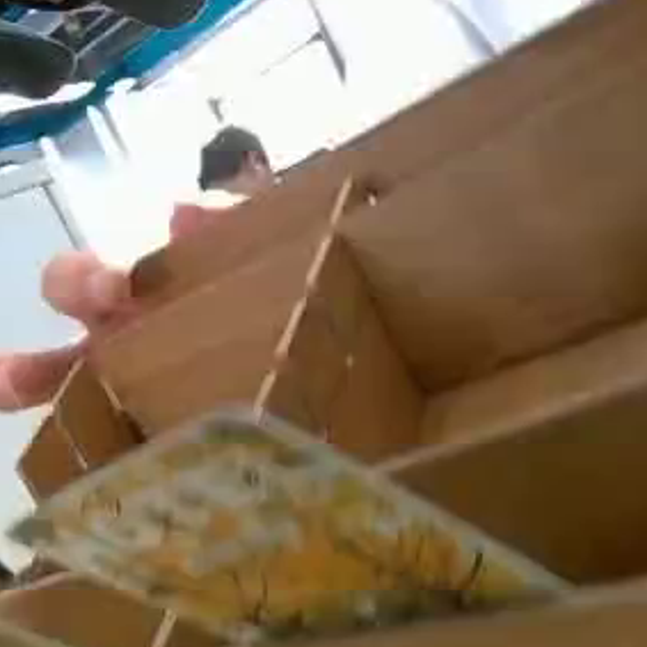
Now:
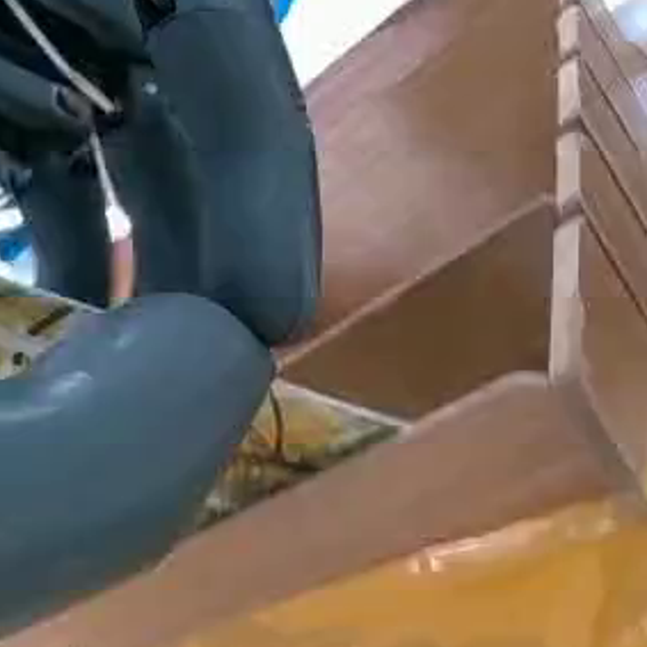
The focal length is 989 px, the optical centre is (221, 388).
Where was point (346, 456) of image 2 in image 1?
[475, 612]
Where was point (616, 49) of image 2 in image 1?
out of view
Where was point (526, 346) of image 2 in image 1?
out of view
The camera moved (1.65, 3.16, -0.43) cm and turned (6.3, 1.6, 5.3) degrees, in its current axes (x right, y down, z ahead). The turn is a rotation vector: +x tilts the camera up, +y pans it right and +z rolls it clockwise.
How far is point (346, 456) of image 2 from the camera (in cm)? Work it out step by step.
In image 1: (475, 612)
Lens distortion: small
With the camera's turn undone = (475, 612) rotated by (-6.3, -1.6, -5.3) degrees = (478, 703)
Disparity in y = 703 − 456 = 247 px
Pixels from centre = 703 − 388 = 315 px
Depth = (focal length × move down − pixels from centre × move ahead) / disparity = (989 × 3.16 − 315 × (-0.43)) / 247 = (3125.24 − (-135.45)) / 247 = 3260.69 / 247 = 13.2 cm
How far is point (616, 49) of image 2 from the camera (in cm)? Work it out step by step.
In image 1: out of view, so can't triangulate
Estimated depth ≈ 19.2 cm
